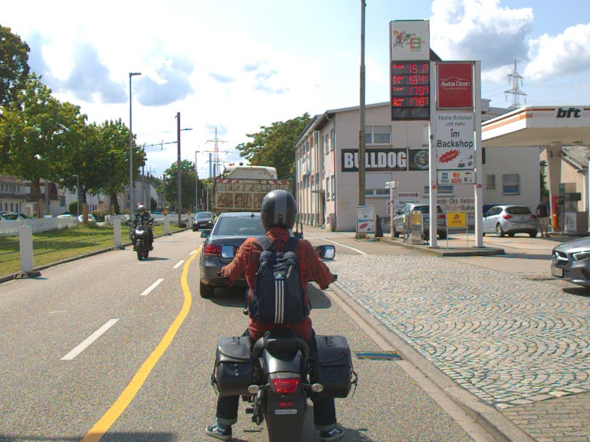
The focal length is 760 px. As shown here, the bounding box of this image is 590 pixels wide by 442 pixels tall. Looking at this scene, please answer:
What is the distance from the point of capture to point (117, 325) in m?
10.2

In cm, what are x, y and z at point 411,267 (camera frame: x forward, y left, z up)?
(1865, -281, -109)

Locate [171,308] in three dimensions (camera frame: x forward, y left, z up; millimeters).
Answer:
(12128, 1974, -1323)

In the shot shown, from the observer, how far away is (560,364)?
7481mm

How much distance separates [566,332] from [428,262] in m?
11.7

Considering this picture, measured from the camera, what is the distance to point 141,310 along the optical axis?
11632 millimetres

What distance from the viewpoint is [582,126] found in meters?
29.1

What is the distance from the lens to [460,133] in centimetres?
2592

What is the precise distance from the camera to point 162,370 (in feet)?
24.5

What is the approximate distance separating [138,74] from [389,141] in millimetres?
17359

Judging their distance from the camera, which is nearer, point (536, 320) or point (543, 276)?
point (536, 320)

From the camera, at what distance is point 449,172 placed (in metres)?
25.8

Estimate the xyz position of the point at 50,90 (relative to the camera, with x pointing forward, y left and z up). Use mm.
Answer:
(60605, 19659, 10012)

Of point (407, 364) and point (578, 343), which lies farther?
point (578, 343)

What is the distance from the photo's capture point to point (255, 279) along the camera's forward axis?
4.82 meters

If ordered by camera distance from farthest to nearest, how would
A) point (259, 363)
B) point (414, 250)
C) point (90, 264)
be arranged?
point (414, 250)
point (90, 264)
point (259, 363)

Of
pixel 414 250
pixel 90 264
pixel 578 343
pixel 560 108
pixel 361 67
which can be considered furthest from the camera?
pixel 361 67

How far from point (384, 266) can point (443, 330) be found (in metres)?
10.3

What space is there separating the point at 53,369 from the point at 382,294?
7.45m

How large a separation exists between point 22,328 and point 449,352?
5.64m

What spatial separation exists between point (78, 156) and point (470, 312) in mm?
63755

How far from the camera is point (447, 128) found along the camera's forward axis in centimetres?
2591

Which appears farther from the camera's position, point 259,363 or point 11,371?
point 11,371
